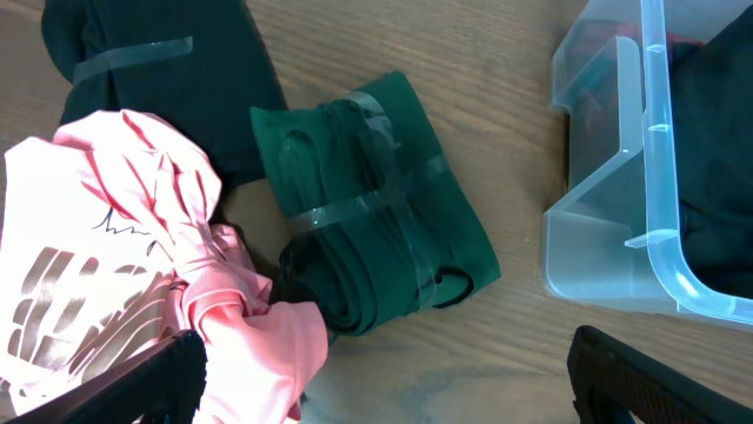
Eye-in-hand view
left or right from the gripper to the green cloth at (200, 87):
Left
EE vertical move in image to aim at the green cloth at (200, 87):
Up
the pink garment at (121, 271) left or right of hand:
Left
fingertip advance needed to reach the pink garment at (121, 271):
112 mm
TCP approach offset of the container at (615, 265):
115 mm
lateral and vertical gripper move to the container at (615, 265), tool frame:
Right: 139 mm; down: 53 mm
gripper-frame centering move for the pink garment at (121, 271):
Left: 150 mm; down: 56 mm
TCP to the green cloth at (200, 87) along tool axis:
205 mm
